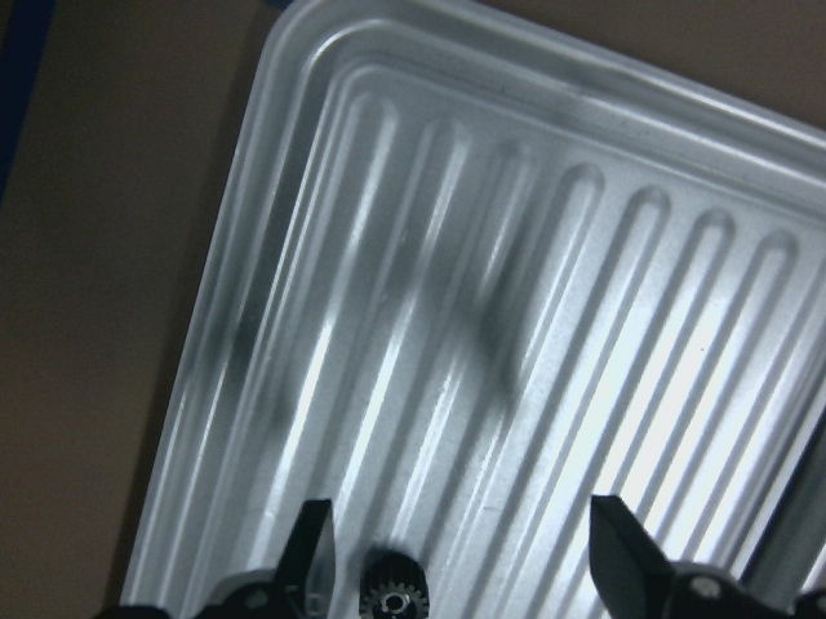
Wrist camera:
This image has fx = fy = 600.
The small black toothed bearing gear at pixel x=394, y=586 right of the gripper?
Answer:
nope
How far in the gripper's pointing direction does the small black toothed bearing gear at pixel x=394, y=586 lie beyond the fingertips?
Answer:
about 0.7 in
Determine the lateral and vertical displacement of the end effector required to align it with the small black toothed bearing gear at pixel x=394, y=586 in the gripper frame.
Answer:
0.7 in left, 1.0 in down
